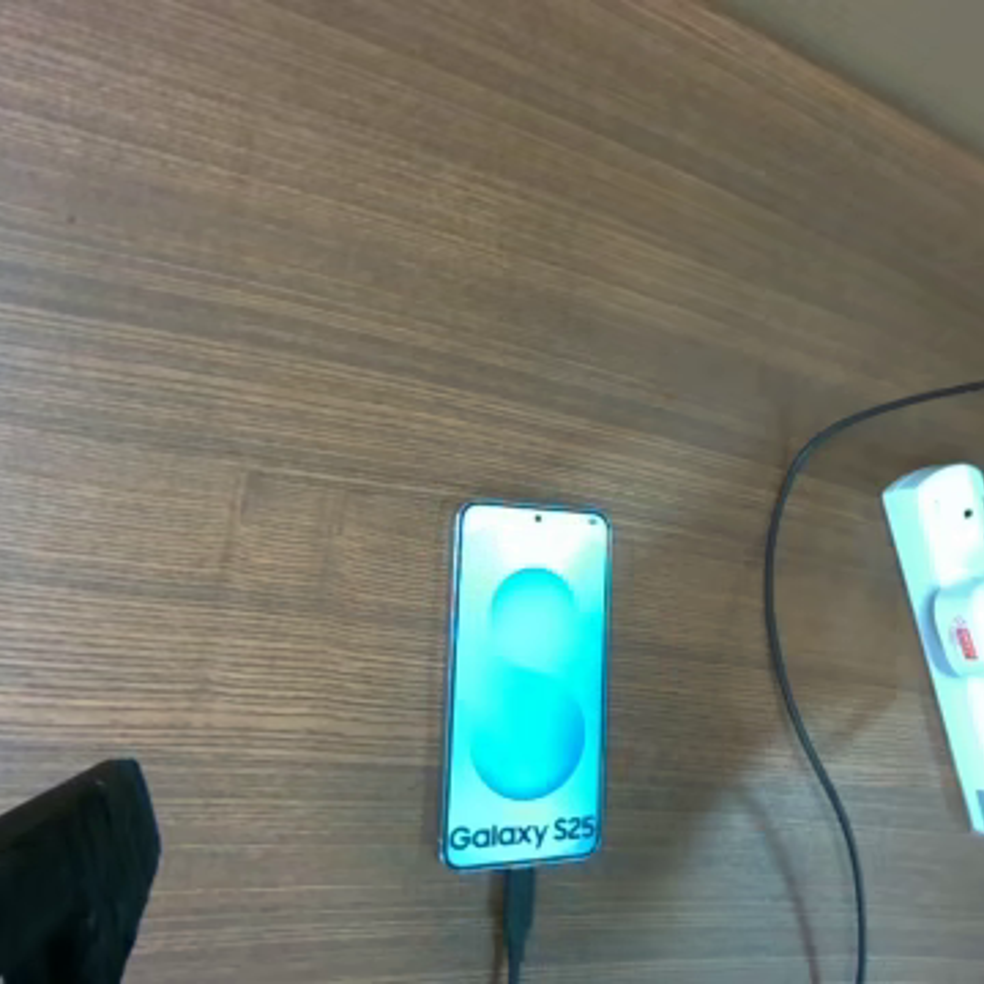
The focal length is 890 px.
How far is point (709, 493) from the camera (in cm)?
43.0
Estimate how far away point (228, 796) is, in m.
0.315
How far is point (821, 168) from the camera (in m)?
0.488
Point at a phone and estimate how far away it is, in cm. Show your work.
Location: (526, 684)
Edges: (520, 864), (531, 506)
Span in pixels = √((531 − 520)² + (864 − 506)²) = 358 px
Real span ≈ 14.5 cm
Depth = focal length × real span / span in pixels = 890 × 14.5 / 358 = 36.0 cm
